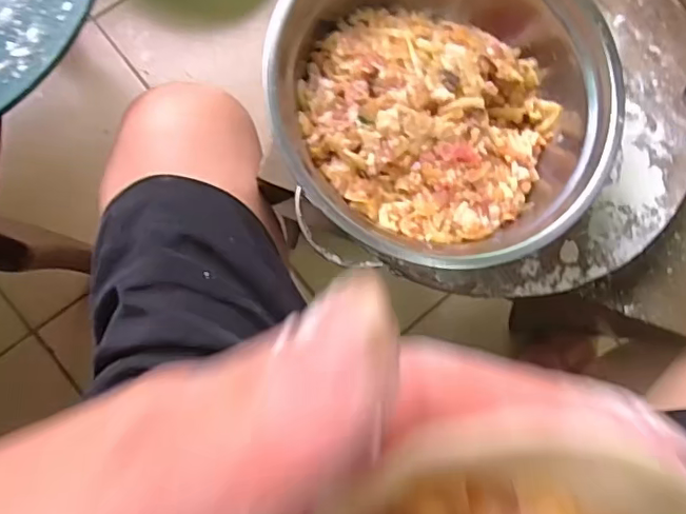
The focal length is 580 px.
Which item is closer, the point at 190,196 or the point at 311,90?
the point at 311,90

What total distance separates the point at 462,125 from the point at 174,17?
2.023ft

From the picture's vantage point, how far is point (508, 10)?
0.405m

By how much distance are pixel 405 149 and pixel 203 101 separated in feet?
0.554

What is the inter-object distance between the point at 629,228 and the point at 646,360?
0.845 ft

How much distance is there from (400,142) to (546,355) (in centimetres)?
51.9

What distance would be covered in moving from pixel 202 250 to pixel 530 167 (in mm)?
220

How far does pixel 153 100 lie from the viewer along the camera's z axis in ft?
1.396

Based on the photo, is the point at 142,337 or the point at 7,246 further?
the point at 7,246

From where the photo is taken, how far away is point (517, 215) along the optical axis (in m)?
0.350

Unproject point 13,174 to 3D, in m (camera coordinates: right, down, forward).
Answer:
(-0.445, -0.114, 0.840)

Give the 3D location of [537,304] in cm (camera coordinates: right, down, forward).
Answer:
(25.5, 6.2, 74.2)

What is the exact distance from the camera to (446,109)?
1.133ft

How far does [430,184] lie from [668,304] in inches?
8.64

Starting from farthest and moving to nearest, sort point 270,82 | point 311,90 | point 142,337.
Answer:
point 142,337
point 311,90
point 270,82

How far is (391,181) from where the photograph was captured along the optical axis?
0.347m

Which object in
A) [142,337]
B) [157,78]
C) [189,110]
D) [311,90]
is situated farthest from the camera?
[157,78]

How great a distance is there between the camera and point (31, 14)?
0.394 m

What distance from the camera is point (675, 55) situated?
39.9 centimetres

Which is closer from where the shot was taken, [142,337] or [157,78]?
[142,337]

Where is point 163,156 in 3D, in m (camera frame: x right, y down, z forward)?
(-0.123, -0.071, 0.420)

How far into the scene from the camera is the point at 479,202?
0.342 m

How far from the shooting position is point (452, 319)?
0.845 metres
